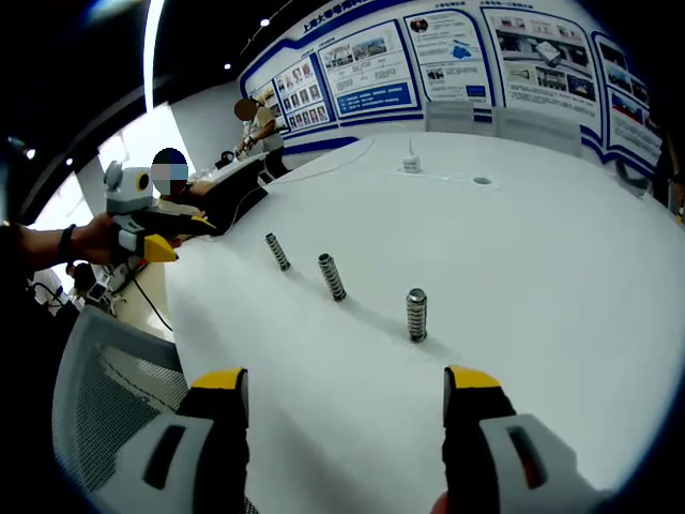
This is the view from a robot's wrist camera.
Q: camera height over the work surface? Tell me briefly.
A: The camera is at 0.183 m.
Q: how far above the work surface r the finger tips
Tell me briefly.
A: The drop is 0.058 m.
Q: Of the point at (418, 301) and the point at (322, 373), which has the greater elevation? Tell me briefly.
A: The point at (418, 301) is higher.
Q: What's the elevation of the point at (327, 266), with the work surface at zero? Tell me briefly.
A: Its height is 0.050 m.
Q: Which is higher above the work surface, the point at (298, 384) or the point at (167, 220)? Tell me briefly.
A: It's the point at (167, 220).
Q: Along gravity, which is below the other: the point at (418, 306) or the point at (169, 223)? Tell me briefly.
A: The point at (418, 306) is lower.
